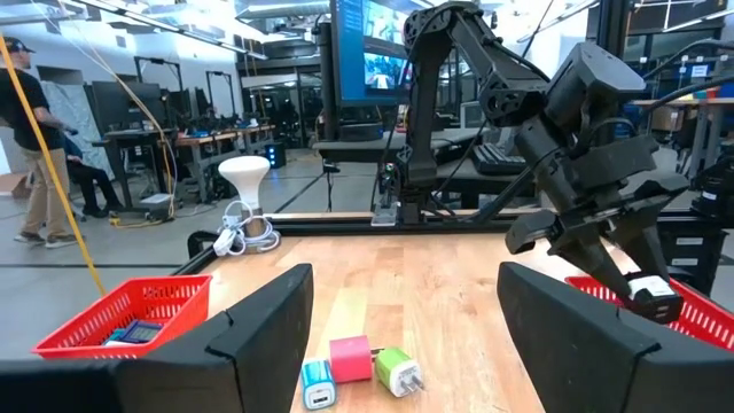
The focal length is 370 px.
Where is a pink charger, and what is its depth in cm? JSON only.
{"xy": [350, 350], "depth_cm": 36.7}
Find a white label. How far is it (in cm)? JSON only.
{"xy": [684, 241], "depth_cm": 70.6}
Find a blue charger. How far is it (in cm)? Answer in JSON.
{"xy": [317, 380], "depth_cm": 34.0}
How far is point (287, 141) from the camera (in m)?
5.540
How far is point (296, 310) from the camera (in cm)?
8.8
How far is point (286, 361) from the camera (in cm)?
8.2
